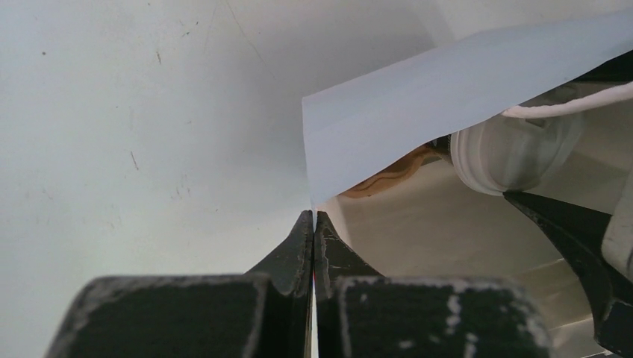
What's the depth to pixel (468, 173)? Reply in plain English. The camera is separated from pixel (468, 173) by 217 millimeters.
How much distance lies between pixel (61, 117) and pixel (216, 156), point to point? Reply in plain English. The segment joining pixel (61, 117) and pixel (216, 156) has a length of 213 millimeters.
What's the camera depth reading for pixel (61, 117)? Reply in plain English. In this image, the depth of pixel (61, 117) is roughly 413 millimeters.
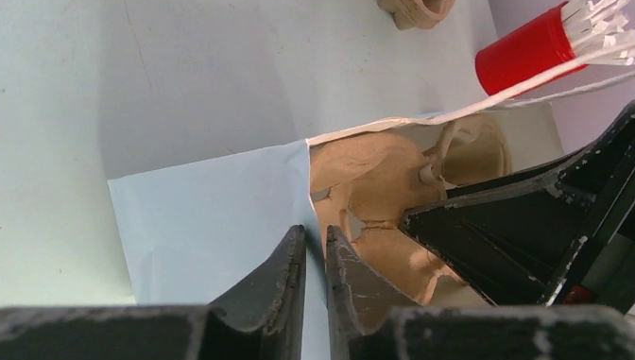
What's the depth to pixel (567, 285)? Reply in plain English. The camera is separated from pixel (567, 285) by 161 millimeters.
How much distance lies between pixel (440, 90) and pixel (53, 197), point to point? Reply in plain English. The segment joining pixel (440, 90) and pixel (53, 197) has a length of 552 millimeters.
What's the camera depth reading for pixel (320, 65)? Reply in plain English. In this image, the depth of pixel (320, 65) is roughly 537 millimeters.
